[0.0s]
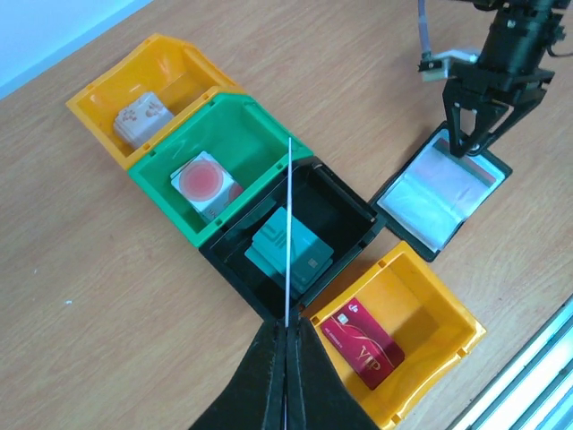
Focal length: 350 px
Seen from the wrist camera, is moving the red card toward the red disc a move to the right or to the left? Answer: Left
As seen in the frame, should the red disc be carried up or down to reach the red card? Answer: Down
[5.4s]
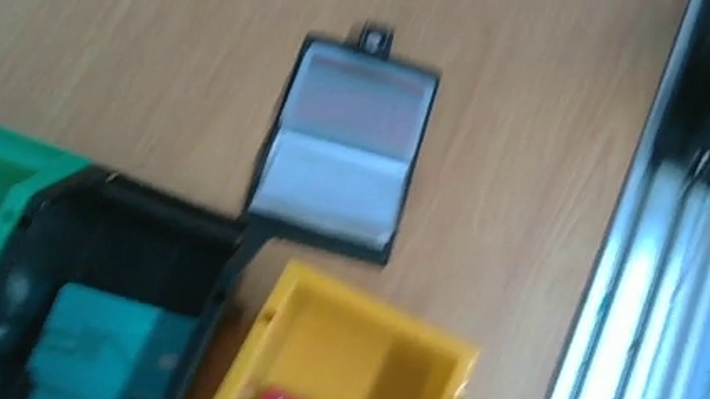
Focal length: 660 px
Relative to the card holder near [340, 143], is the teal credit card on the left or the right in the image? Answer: Left
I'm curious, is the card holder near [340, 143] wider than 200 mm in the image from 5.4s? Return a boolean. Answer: False
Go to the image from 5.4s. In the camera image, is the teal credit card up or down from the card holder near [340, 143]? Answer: Down
